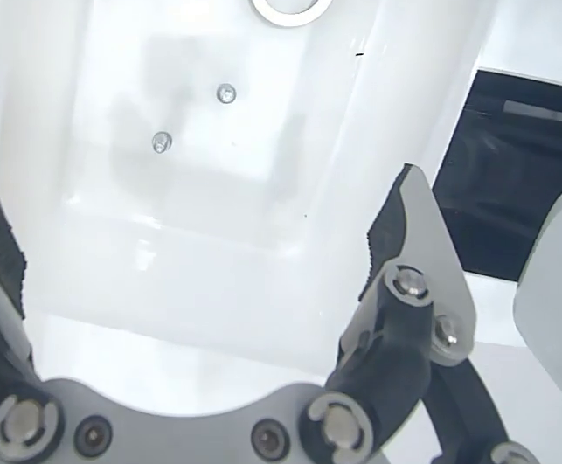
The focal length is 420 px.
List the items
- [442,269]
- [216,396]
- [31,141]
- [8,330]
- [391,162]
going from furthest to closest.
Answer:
[216,396]
[391,162]
[31,141]
[442,269]
[8,330]

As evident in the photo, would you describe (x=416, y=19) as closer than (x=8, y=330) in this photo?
No

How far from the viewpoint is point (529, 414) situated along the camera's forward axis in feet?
4.883

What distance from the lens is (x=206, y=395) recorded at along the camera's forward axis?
35.9 cm

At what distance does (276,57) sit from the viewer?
0.251 metres

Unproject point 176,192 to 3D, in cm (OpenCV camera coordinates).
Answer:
(-6.9, -2.5, 28.0)

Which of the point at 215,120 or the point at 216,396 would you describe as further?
the point at 216,396

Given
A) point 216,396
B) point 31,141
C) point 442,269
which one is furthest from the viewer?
point 216,396

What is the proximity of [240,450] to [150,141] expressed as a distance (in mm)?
229

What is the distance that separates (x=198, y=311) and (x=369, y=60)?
0.694 ft

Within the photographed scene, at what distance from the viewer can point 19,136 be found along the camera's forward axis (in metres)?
0.244

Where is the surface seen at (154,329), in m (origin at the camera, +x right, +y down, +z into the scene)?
(-0.096, 0.076, 0.326)

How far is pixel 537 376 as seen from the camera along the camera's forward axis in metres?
1.421

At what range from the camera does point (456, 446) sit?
0.294ft

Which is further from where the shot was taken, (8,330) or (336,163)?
(336,163)

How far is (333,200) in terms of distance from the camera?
300 mm

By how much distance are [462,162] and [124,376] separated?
655mm

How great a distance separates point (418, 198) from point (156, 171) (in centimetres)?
19.5

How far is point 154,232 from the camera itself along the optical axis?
0.290 m

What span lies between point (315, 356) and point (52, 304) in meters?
0.205

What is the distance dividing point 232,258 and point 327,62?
5.82 inches

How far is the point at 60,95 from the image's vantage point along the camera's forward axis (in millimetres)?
237

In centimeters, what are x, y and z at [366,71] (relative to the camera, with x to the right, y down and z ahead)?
(5.4, -9.9, 26.4)
